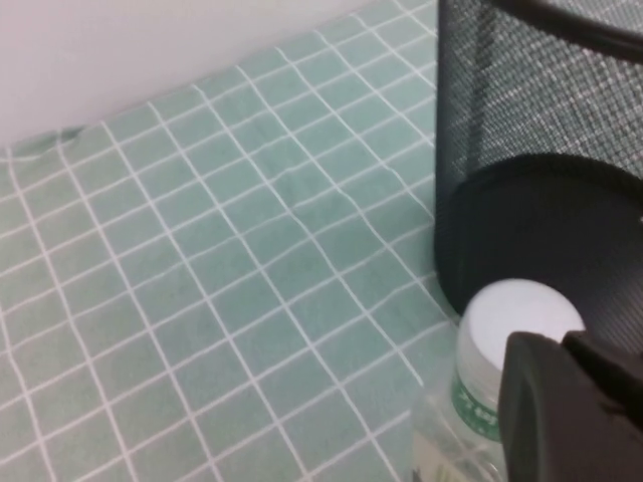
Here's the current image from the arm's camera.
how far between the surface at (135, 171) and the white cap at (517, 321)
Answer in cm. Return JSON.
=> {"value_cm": 44.1}
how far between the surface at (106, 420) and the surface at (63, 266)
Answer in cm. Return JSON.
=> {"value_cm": 15.0}
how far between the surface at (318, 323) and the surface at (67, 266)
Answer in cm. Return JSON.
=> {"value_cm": 22.2}
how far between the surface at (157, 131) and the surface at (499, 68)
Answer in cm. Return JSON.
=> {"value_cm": 40.4}
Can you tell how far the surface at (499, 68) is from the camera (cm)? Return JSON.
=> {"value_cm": 27.1}
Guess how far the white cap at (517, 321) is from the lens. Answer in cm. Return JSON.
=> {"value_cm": 21.0}
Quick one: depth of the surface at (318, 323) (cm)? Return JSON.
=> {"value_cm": 45.0}
